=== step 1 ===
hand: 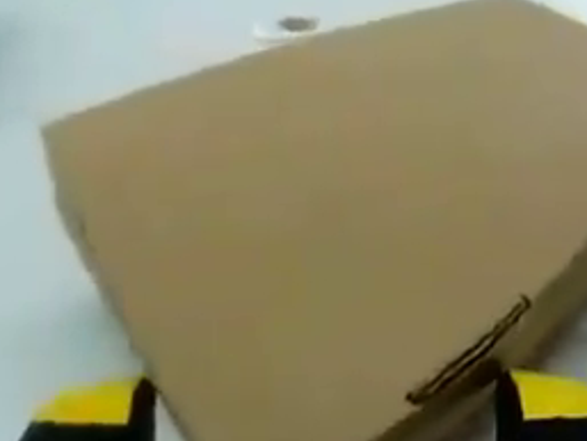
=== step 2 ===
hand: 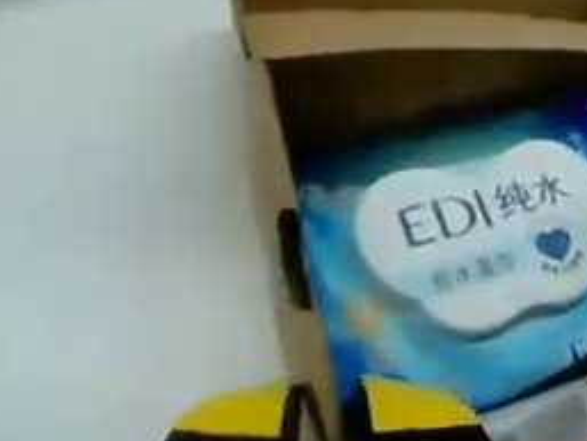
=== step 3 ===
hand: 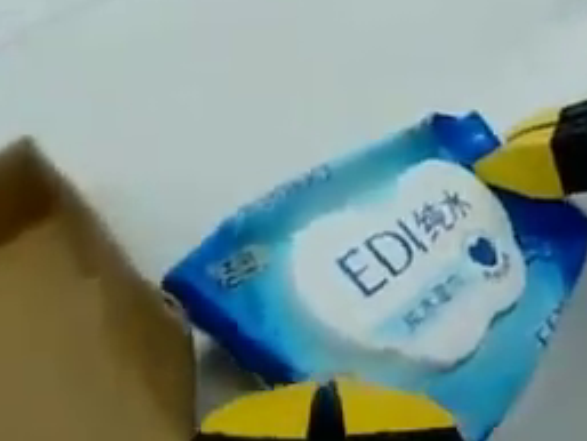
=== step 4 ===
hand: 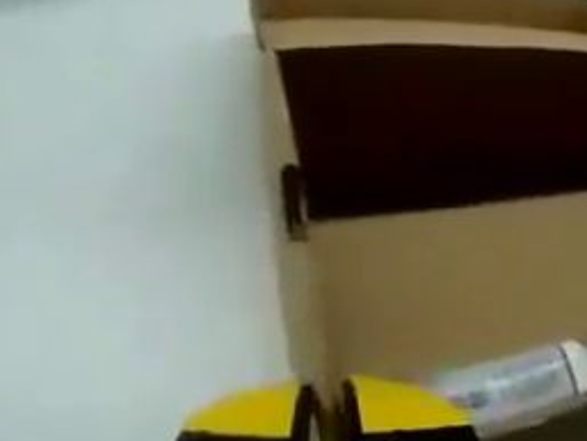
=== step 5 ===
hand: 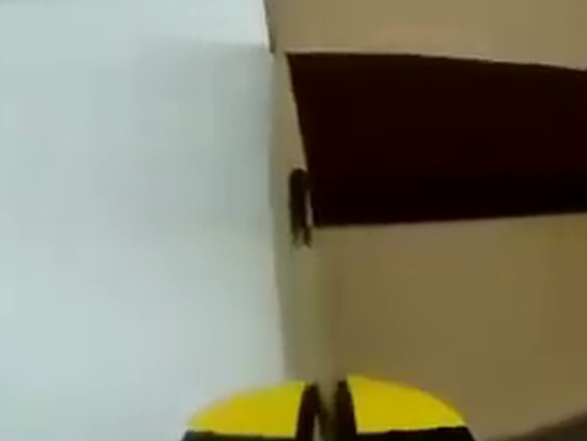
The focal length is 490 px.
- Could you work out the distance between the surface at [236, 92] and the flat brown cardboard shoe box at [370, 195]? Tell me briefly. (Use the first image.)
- I get 68 mm.
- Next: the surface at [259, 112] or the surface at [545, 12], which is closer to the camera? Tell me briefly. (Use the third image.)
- Should be the surface at [259, 112].
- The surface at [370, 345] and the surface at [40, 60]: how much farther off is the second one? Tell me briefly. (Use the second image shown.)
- Depth difference is 123 mm.
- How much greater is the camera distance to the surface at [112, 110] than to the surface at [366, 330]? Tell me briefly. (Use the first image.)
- Around 61 mm deeper.
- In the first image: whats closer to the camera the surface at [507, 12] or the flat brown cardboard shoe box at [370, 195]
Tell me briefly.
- The flat brown cardboard shoe box at [370, 195].
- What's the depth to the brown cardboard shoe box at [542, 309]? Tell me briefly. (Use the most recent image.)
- 213 mm, roughly.
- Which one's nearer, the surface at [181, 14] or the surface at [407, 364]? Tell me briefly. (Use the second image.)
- Closer: the surface at [407, 364]
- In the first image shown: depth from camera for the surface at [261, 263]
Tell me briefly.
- 111 mm from the camera.
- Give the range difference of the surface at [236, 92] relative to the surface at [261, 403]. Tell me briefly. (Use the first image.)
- 77 mm more distance.
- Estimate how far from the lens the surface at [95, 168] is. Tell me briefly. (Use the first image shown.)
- 137 mm.
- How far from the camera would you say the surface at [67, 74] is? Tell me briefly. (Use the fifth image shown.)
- Roughly 302 mm.
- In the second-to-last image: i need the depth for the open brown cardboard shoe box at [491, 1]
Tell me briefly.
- 332 mm from the camera.
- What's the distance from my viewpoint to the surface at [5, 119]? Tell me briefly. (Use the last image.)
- It's roughly 273 mm from the lens.
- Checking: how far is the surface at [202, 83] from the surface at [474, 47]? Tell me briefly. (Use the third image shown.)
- I'd say 191 mm.
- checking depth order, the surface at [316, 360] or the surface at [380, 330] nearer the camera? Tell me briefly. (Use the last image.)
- The surface at [316, 360] is in front.
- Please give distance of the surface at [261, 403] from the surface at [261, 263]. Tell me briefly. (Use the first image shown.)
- Close to 34 mm.
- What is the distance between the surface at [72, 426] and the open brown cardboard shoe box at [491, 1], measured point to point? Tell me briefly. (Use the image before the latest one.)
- About 396 mm.
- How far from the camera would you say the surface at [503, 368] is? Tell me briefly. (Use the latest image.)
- The surface at [503, 368] sits about 195 mm away.
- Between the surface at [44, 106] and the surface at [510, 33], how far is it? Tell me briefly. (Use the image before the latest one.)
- It's about 354 mm.
